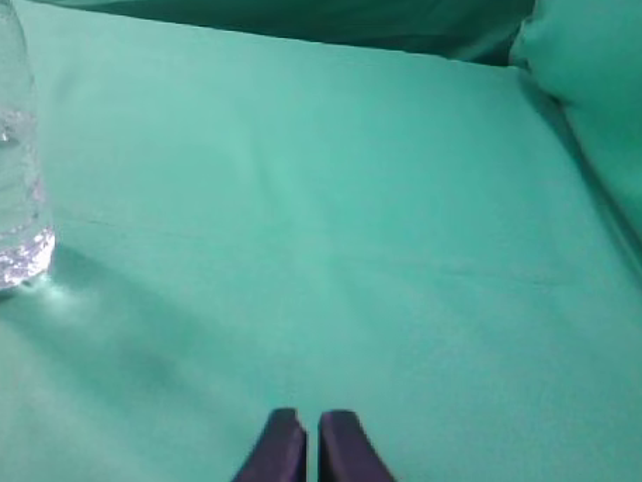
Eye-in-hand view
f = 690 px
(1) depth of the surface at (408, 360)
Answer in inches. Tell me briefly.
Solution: It's roughly 12.4in from the lens.
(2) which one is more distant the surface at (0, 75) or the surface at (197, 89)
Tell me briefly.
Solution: Farther: the surface at (197, 89)
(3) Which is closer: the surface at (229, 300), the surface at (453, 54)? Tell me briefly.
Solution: Closer: the surface at (229, 300)
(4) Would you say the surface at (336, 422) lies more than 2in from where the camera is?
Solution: yes
